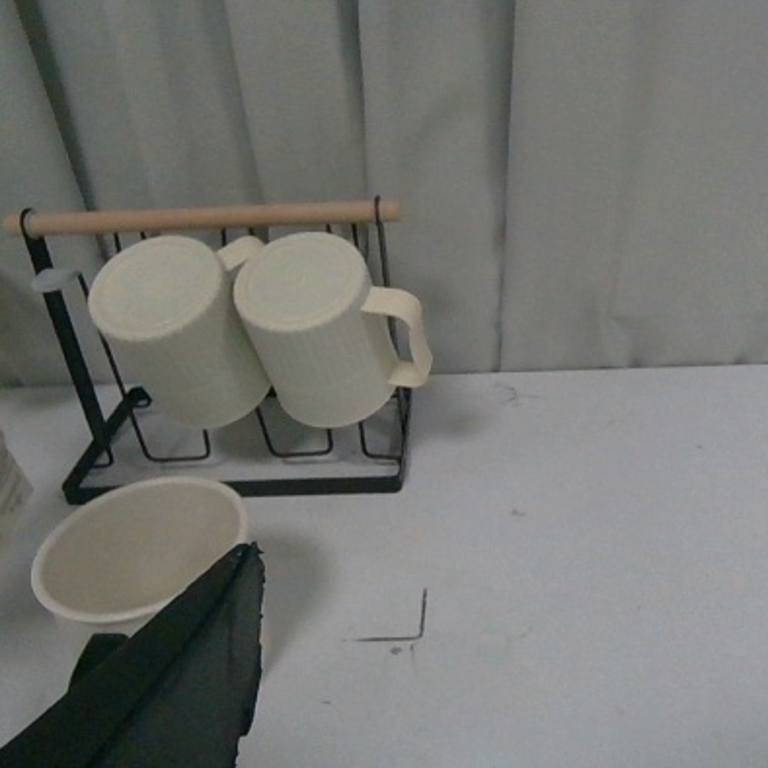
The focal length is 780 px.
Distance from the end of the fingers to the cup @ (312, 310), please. Something like 13.2 in.
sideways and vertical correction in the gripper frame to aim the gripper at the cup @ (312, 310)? It's 4.0 in left and 4.3 in down.
